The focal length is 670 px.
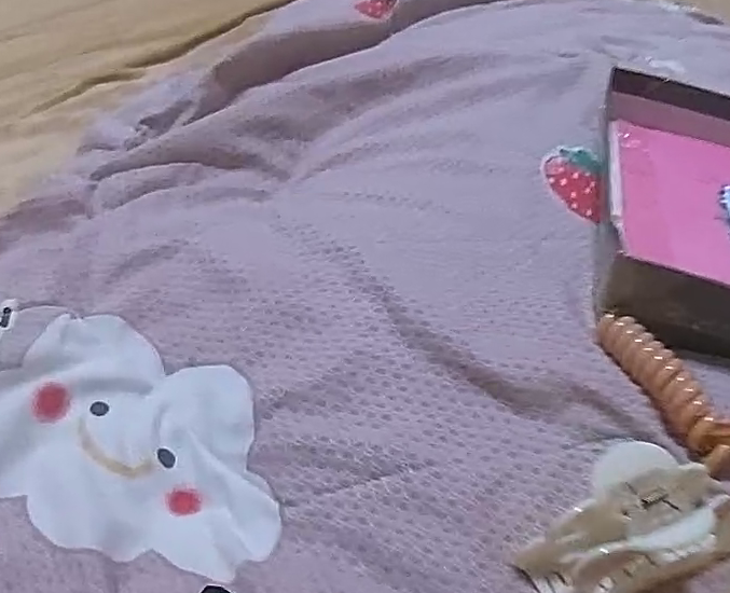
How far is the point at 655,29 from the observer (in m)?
0.572

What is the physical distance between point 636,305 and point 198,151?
24.4 centimetres

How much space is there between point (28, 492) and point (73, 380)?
50 mm

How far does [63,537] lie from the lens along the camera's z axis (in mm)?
193

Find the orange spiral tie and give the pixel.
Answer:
(672, 391)

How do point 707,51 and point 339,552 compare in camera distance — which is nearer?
point 339,552

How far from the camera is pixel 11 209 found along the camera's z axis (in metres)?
0.304

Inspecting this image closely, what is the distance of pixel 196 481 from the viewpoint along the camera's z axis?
22.2 cm

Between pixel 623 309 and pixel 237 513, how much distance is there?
0.168 m

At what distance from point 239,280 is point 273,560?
0.123 m

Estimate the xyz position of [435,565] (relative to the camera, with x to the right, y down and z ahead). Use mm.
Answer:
(20, 81, 189)

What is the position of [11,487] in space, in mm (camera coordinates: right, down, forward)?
(-129, 59, 205)

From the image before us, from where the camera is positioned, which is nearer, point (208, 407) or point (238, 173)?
point (208, 407)

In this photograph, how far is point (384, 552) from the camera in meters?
0.194

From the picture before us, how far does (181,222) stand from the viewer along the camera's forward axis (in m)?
0.312

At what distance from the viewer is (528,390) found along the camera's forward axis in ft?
0.756

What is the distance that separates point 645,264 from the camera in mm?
239
